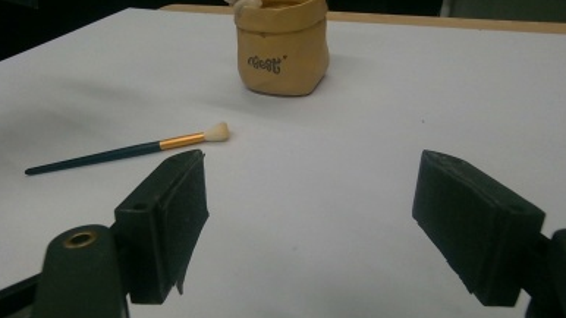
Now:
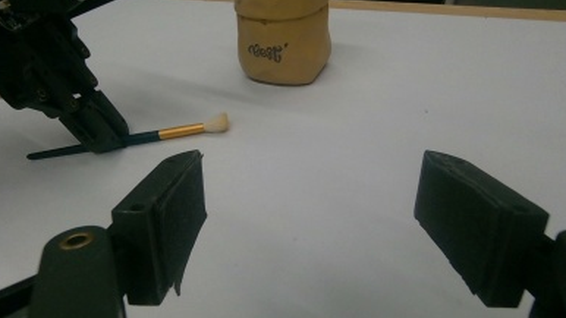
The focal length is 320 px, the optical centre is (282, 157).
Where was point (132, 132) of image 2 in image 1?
[133, 144]
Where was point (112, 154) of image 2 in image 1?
[111, 166]
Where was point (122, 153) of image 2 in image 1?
[122, 164]
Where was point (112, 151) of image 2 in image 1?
[111, 163]
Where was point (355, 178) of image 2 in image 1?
[354, 186]
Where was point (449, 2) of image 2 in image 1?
[444, 14]
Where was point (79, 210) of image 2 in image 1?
[79, 219]
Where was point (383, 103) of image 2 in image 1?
[380, 113]
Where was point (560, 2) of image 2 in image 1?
[553, 15]
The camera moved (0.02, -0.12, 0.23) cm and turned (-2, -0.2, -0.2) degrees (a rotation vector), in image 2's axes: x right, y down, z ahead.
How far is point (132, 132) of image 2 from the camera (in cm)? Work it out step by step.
Same point in image 1: (133, 144)
Lens distortion: small
With the camera's turn undone = (133, 144) rotated by (2, 0.2, 0.2) degrees = (134, 132)
Parallax in x = 134 - 132 = 2 px, too small to triangulate
Estimated depth ≈ 25.9 cm
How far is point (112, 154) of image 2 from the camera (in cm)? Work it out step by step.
Same point in image 1: (111, 166)
Lens distortion: small
With the camera's turn undone = (111, 166) rotated by (2, 0.2, 0.2) degrees = (112, 154)
Parallax in x = 112 - 112 = 0 px, too small to triangulate
Estimated depth ≈ 24.0 cm
